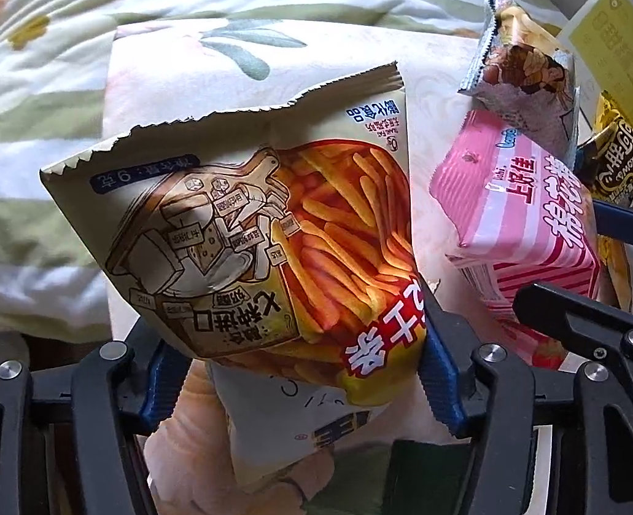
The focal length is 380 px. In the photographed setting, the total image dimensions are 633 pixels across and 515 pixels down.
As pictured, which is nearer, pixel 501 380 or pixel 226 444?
pixel 501 380

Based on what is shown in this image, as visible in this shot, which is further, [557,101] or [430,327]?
[557,101]

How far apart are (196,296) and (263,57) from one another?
16.8cm

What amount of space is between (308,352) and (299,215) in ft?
0.103

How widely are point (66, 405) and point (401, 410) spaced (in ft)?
0.447

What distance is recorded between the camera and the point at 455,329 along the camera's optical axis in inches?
3.73

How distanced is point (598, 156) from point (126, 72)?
30.9cm

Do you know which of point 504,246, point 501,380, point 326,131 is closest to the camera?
point 501,380

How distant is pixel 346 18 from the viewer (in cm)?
46.7

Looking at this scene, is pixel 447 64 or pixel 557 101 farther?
pixel 447 64

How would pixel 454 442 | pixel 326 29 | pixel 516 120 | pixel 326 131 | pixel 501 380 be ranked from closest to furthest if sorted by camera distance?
pixel 501 380
pixel 326 131
pixel 454 442
pixel 516 120
pixel 326 29

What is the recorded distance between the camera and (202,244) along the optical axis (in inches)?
2.90

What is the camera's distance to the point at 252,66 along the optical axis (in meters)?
0.186

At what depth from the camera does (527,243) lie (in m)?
0.117

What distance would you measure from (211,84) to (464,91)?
0.440 ft

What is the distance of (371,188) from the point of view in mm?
100

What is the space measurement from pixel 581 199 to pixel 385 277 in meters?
0.113

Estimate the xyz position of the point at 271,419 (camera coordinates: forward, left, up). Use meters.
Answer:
(0.103, 0.012, -0.048)

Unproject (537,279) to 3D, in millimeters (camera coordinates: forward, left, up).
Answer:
(124, -82, -12)

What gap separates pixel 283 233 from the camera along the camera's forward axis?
0.274 feet

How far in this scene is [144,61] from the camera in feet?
0.550

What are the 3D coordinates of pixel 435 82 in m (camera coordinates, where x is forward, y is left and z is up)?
(0.227, -0.082, 0.115)

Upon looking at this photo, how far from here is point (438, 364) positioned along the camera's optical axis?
0.087 meters
